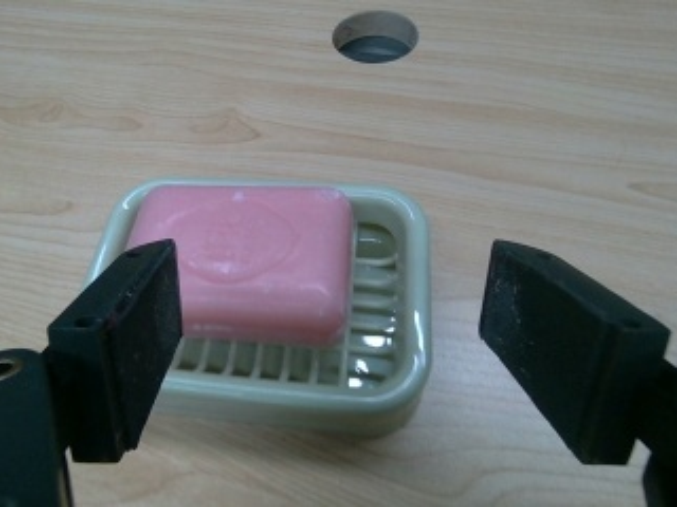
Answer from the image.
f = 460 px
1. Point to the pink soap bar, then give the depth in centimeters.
x=238, y=260, 14.7 centimetres
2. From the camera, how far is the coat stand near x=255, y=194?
Not in the image.
